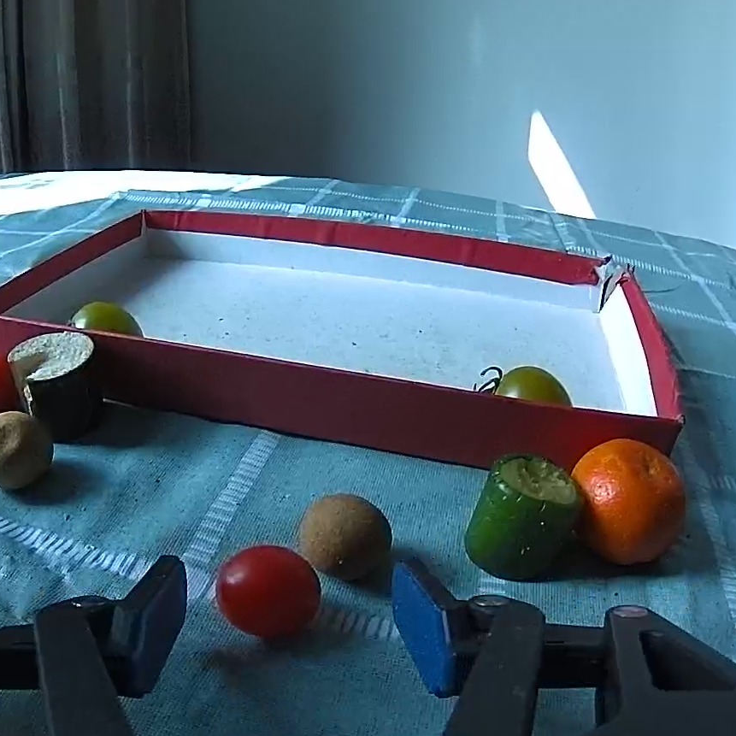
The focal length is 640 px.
**Question:** Nudging the orange at (x=630, y=486) so it sits further from the image's vertical centre line means moving it which way, left or right?
**Answer:** right

**Question:** To blur out the orange at (x=630, y=486) for privacy, which half of the image can stay sharp, right or left?
**Answer:** left

